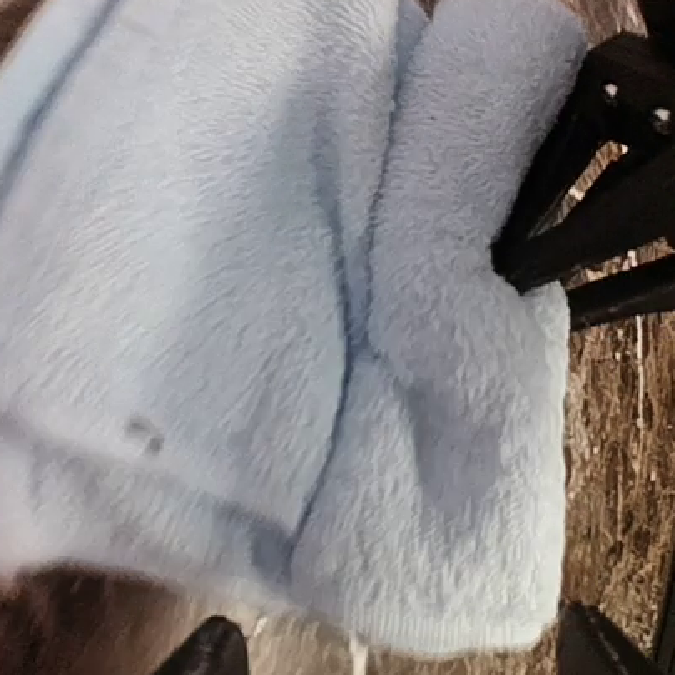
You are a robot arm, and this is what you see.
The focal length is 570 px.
To center on the towel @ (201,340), the arm must translate left.
Relative to where the jaws point in the wrist view, the towel is 0.04 m up.
In the gripper's forward direction, the gap from the tips to the towel measures 0.05 m.
